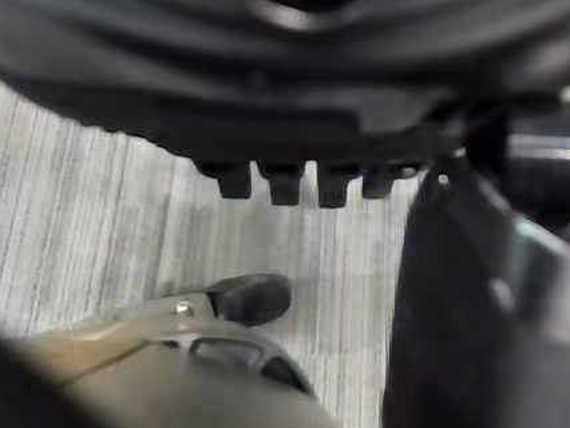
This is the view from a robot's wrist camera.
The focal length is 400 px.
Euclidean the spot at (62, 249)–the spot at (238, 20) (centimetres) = 64.8
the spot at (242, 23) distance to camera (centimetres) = 4.6
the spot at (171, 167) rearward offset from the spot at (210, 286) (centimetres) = 9.3
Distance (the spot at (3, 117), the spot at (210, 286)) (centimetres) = 42.5
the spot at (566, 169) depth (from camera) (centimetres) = 4.2
